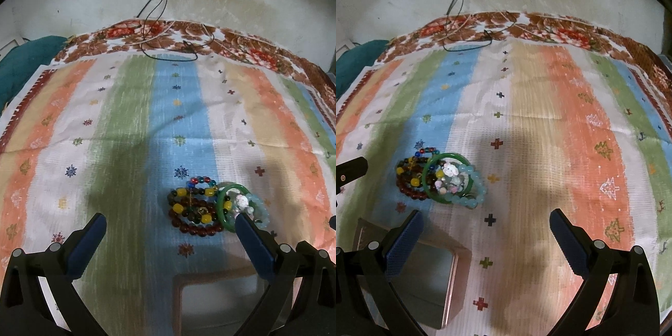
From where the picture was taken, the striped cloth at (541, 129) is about 25.4 cm away.
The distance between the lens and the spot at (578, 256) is 7.0 cm.
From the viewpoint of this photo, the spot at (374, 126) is 28.1 cm away.
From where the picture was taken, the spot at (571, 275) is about 15.7 cm away.
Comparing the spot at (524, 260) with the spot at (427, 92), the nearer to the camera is the spot at (524, 260).
